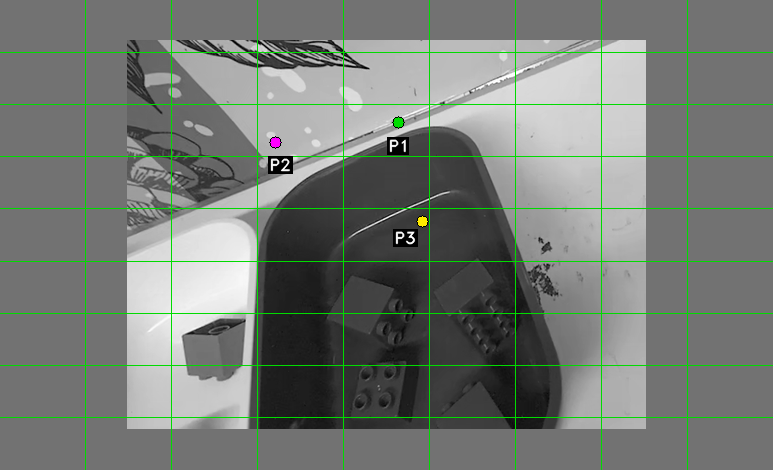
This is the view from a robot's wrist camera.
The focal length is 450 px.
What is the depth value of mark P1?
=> 20.1 in.
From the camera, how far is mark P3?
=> 15.2 in.
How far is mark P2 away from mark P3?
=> 8.6 in.
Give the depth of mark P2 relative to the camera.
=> 21.0 in.
